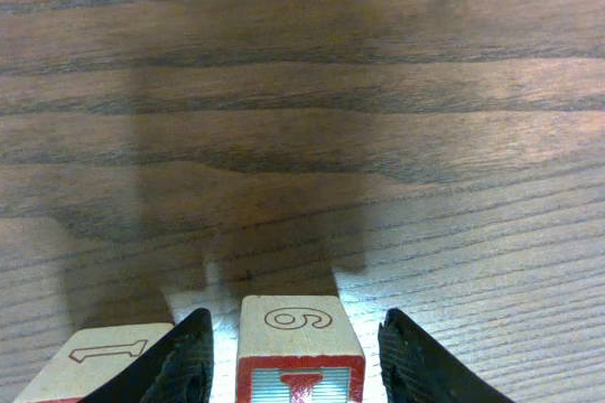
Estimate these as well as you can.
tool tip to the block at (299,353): 14 mm.
